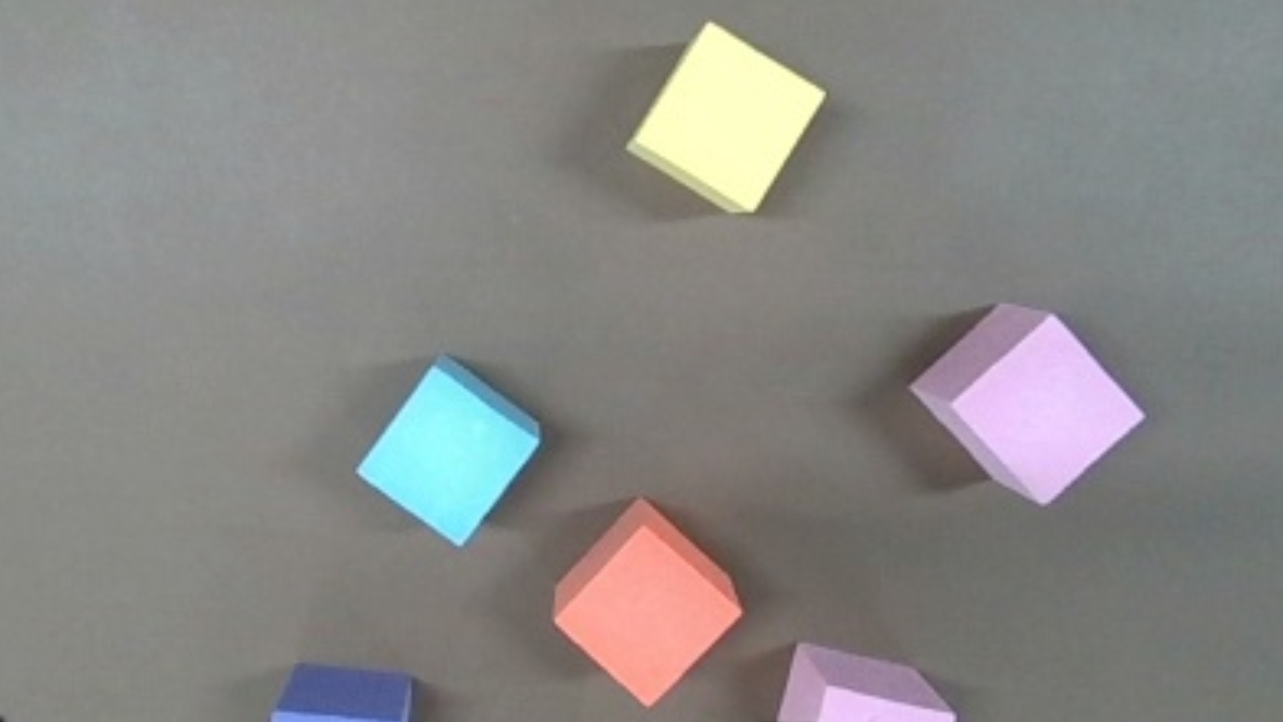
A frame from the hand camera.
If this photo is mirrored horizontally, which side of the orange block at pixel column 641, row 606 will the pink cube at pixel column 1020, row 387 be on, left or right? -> Left
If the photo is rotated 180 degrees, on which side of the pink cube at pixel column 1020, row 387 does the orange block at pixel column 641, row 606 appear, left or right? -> Right
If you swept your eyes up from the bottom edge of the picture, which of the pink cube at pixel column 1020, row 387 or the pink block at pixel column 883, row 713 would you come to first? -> The pink block
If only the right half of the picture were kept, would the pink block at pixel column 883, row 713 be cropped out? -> No
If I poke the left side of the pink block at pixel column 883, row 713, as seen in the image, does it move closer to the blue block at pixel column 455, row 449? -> No
